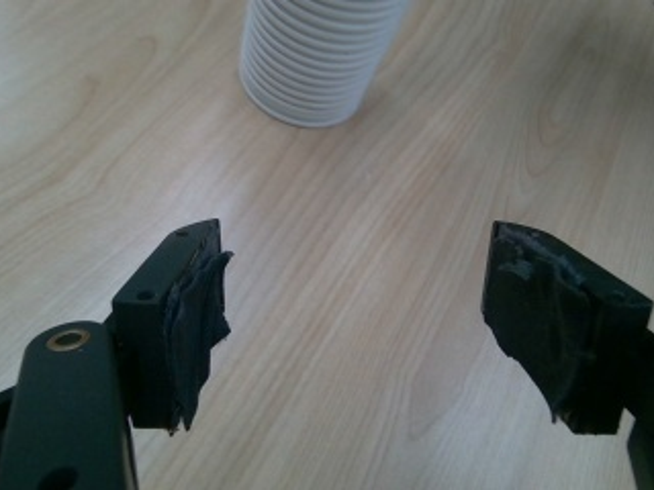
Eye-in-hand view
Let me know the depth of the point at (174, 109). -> That's 22.5 cm.
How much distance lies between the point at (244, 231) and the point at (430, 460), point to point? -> Around 12.8 cm.
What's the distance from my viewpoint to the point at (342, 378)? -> About 18.9 cm from the camera.
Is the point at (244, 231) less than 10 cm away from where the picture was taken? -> no
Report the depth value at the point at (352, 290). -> Roughly 20.8 cm from the viewpoint.
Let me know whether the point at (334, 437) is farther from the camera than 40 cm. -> no
